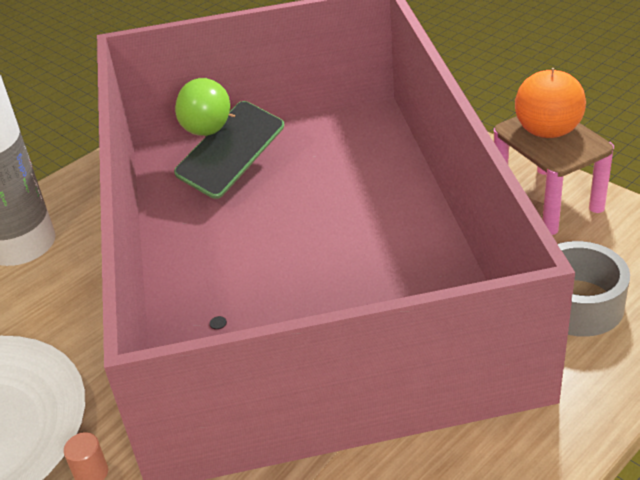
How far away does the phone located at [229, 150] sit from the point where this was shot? 119.0 cm
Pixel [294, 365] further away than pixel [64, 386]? no
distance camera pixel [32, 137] 267.1 cm
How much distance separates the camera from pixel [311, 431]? 85.4 cm
